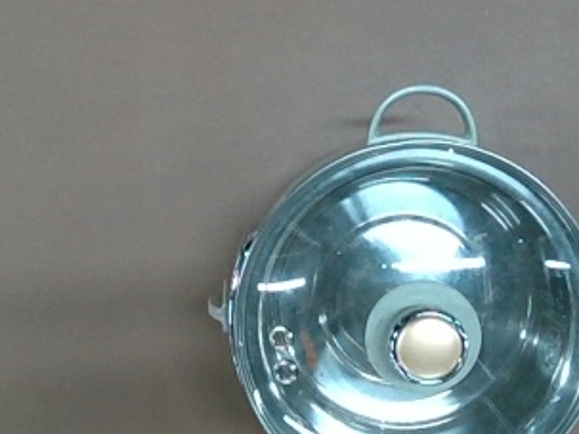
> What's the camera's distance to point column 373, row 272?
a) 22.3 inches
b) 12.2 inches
a
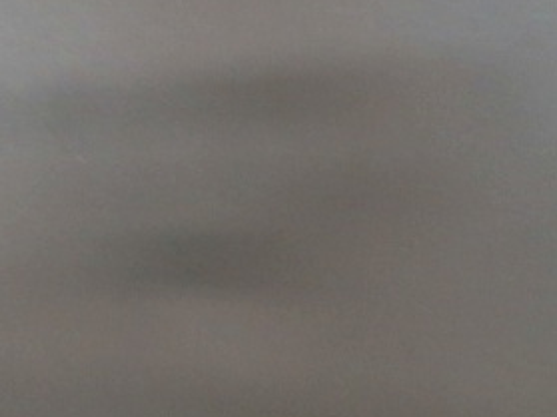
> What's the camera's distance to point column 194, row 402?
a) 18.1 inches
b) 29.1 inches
a
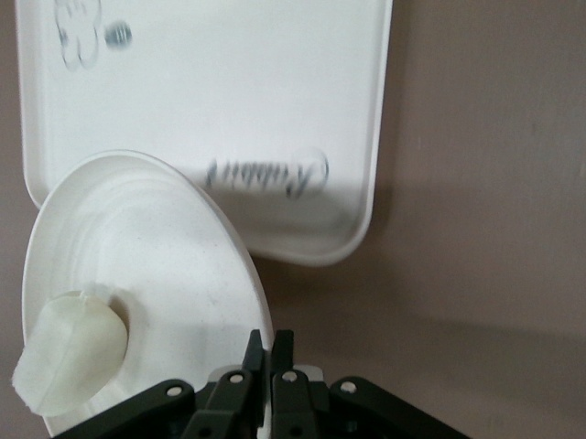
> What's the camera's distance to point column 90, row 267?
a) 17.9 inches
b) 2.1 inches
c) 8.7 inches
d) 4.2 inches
c
